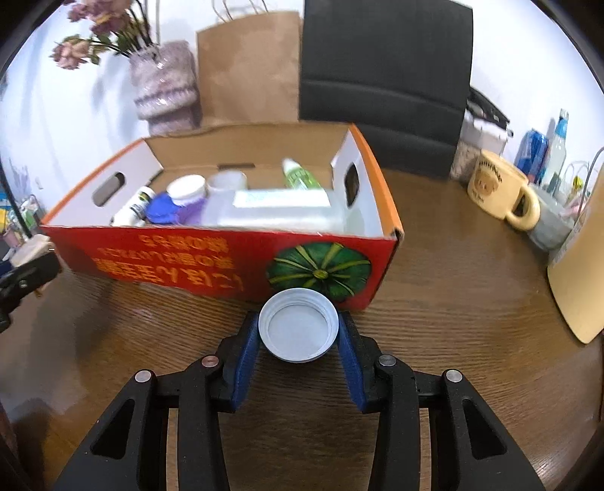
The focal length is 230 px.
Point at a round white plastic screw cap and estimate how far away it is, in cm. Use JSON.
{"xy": [298, 325], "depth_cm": 11.8}
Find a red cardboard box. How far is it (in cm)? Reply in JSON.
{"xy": [227, 261], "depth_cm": 12.5}
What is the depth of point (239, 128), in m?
0.270
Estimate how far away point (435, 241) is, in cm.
20.9
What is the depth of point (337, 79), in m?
0.251
